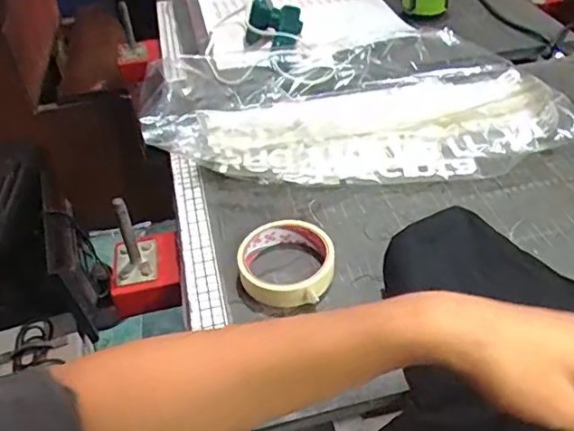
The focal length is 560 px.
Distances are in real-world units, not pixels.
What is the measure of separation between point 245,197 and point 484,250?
0.863 ft

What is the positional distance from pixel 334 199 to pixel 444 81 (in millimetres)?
260

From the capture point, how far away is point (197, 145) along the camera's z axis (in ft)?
2.184

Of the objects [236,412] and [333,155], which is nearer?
[236,412]

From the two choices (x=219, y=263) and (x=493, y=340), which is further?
(x=219, y=263)

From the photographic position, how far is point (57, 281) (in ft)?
4.585

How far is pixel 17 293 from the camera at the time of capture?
1.378m

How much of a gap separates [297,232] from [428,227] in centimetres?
12.8

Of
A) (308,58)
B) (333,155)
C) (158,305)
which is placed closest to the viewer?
(158,305)

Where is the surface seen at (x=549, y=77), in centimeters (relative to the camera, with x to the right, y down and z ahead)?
(37.8, -19.9, 78.7)

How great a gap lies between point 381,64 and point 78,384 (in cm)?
58.9

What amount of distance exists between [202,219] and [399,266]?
22.4 centimetres

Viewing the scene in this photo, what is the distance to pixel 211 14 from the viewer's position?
1021 millimetres

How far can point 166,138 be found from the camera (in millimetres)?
669

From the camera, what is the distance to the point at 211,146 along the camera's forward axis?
65.1cm

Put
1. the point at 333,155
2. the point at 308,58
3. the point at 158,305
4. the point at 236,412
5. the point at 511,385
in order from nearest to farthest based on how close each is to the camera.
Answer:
1. the point at 511,385
2. the point at 236,412
3. the point at 158,305
4. the point at 333,155
5. the point at 308,58

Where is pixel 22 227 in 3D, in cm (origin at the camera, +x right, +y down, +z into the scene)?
(-64.8, 3.0, 138.7)

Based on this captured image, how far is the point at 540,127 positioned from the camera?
2.149 feet

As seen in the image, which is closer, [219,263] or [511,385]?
[511,385]

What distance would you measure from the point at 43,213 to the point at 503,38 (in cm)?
112.0

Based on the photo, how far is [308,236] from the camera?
1.810 feet

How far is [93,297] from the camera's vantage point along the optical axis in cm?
145.3

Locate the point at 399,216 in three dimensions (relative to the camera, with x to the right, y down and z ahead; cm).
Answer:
(11.8, 0.1, 58.2)
